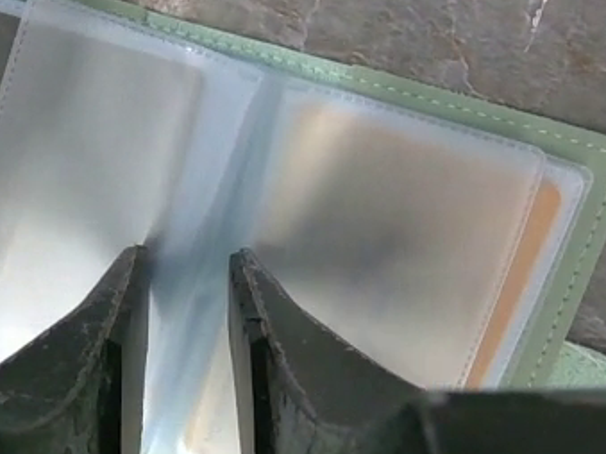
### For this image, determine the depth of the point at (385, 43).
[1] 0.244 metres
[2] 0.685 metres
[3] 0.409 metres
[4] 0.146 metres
4

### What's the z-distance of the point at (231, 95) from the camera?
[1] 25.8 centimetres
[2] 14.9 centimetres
2

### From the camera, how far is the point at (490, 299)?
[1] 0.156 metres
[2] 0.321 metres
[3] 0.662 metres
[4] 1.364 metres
1

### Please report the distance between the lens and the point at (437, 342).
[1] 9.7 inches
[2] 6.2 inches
2

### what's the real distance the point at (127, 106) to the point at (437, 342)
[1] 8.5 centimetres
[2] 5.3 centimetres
1

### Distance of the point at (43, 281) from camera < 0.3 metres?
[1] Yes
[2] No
1

